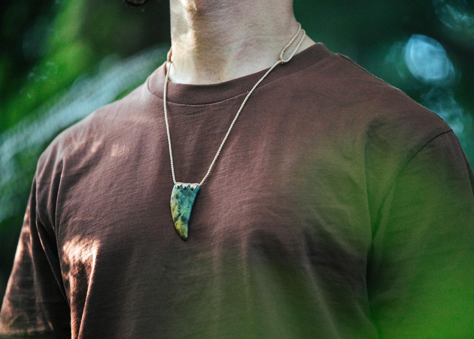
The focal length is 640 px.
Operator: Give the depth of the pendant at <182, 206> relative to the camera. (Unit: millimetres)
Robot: 652 millimetres.
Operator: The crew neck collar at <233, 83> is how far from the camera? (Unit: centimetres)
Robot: 71 centimetres.
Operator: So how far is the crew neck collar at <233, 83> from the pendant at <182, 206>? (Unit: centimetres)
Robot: 15 centimetres.
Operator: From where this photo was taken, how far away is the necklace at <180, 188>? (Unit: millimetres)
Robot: 664 millimetres.
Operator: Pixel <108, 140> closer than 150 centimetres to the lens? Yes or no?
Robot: Yes.
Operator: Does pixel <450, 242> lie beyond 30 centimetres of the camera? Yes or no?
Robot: Yes.
